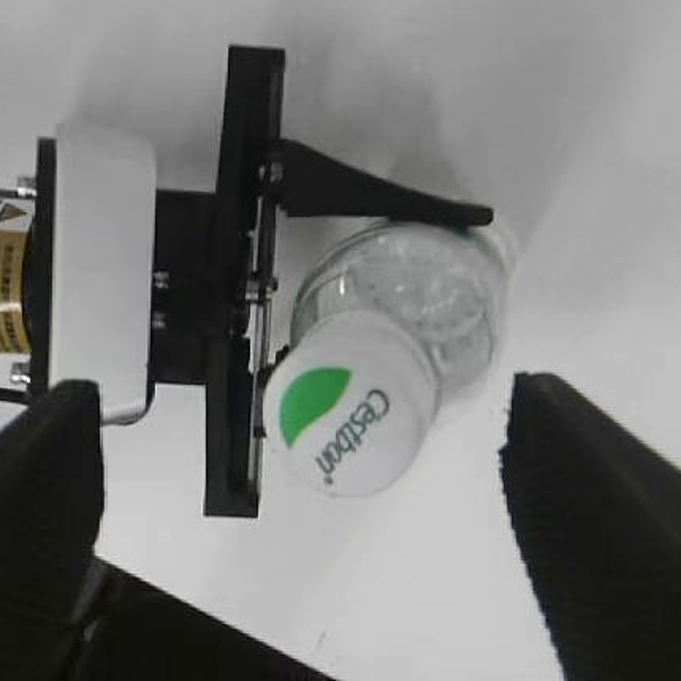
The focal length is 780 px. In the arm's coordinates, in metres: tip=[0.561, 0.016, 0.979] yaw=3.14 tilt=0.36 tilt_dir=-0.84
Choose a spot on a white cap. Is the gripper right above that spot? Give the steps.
White cap: at (350, 399)
Spot straight below the gripper: (339, 381)
Gap right in the image ≈ 0.003 m
Gap up in the image ≈ -0.004 m
Image right, in the arm's axes = (cos(yaw), sin(yaw)) = (cos(3.14), sin(3.14)) = (-1.000, 0.002)
Image up, in the arm's axes = (-sin(yaw), cos(yaw)) = (-0.002, -1.000)
Move = gap right × image right + gap up × image up = 0.003 × (-1.000, 0.002) + (-0.004) × (-0.002, -1.000) = (-0.003, 0.004) m
New position = tip + move = (0.561, 0.016) + (-0.003, 0.004) = (0.558, 0.020) m
Distance to move = √((-0.003)² + 0.004²) = 0.005 m
Lined up (within 0.02 m)? 0.005 < 0.02, so yes
